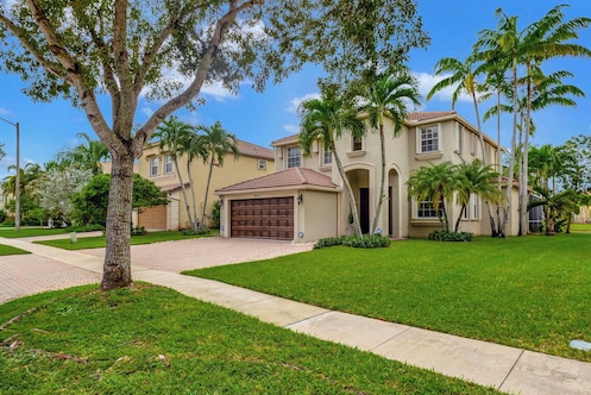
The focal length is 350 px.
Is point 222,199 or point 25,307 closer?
point 25,307

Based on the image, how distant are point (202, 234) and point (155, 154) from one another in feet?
38.4

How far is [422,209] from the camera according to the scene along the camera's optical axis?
2091 centimetres

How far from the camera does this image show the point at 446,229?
1901 cm

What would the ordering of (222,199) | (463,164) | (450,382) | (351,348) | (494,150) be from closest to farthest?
(450,382)
(351,348)
(463,164)
(222,199)
(494,150)

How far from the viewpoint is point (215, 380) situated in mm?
3423

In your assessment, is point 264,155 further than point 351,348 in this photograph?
Yes

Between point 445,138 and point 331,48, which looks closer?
point 331,48

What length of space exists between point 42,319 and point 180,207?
23297 mm

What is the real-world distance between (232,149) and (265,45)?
14461 millimetres

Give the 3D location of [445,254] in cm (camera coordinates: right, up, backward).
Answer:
(553, -211, -1316)

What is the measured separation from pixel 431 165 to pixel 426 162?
0.69 meters

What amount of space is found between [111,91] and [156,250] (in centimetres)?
981

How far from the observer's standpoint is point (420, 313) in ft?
19.1

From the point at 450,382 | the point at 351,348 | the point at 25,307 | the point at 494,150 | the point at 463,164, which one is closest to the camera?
the point at 450,382

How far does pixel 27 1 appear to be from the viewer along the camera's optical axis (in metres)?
6.03

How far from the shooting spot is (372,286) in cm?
783

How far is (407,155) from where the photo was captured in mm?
21289

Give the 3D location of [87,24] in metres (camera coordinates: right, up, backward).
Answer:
(-3.96, 3.27, -6.65)

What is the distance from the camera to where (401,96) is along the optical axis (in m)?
14.9

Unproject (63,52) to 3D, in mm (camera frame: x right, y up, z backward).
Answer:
(-4255, 2639, -6383)

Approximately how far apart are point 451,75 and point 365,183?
787cm

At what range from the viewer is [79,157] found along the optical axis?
38.7 m
